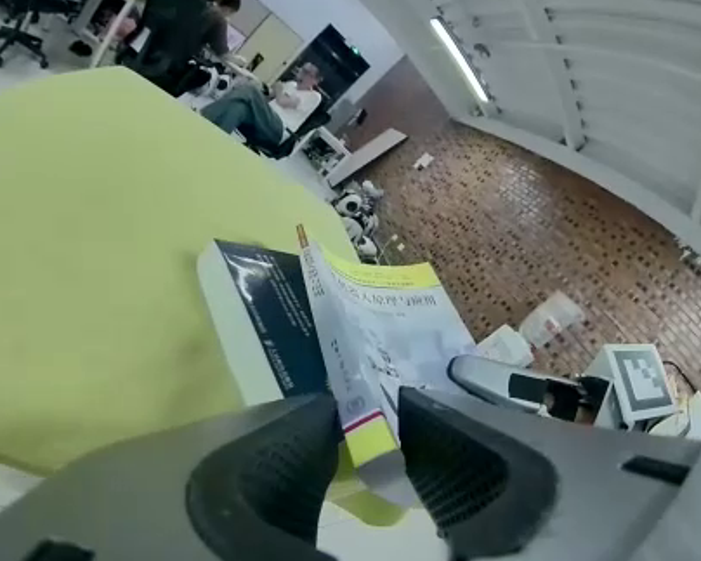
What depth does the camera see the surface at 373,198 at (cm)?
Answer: 403.2 cm
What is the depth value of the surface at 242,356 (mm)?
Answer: 186 mm
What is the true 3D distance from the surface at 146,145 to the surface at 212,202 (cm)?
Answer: 12.4 cm
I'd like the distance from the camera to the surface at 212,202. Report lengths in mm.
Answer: 316 mm
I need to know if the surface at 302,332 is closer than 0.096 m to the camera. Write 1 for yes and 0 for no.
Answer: 0
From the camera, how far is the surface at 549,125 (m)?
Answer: 2.451 m
